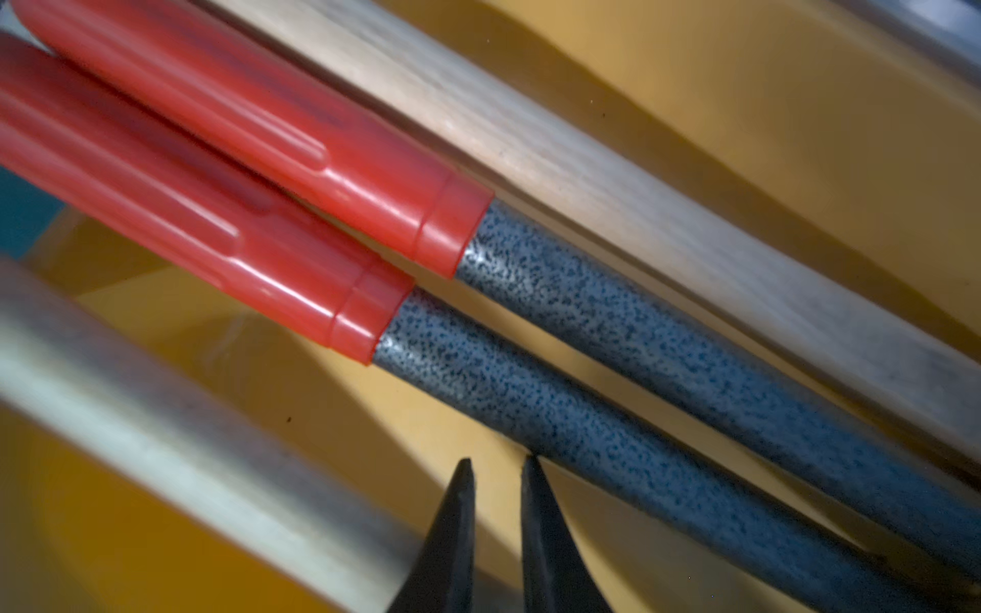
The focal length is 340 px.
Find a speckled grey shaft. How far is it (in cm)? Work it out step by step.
Location: (533, 273)
Endpoints: (714, 427), (756, 358)
Size in the image = sqrt((756 - 714)^2 + (427 - 358)^2) = 81 px
Physical size ≈ 2.1 cm
Depth = focal length * physical size / size in the image = 340 * 2.1 / 81 = 8.8 cm
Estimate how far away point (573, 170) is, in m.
0.086
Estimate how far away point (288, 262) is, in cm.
8.4
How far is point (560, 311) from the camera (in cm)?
9.0
